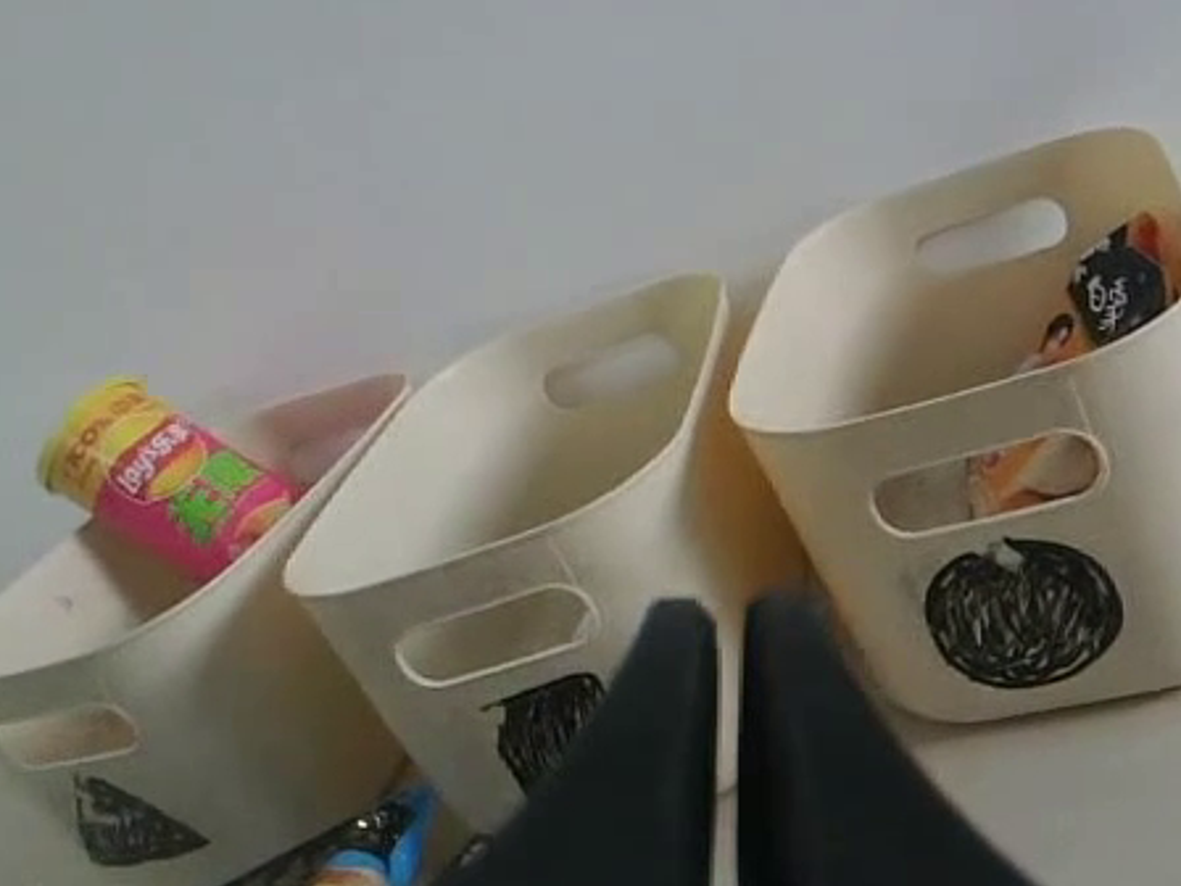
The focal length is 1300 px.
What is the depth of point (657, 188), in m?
0.664
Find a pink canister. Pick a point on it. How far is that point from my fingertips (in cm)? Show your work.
Where the fingertips would meet: at (725, 684), depth ≈ 12.0 cm
Pink canister: at (159, 481), depth ≈ 65.7 cm
Ahead = object depth − fingertip depth = 65.7 − 12.0 = 53.7 cm
Right of the fingertips ≈ -28.6 cm
Down from the fingertips ≈ 3.9 cm
Total distance = √(ahead² + right² + down²) = √(53.7² + (-28.6)² + 3.9²) = 61.0 cm
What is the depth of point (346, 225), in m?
0.701
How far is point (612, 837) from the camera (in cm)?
7.7
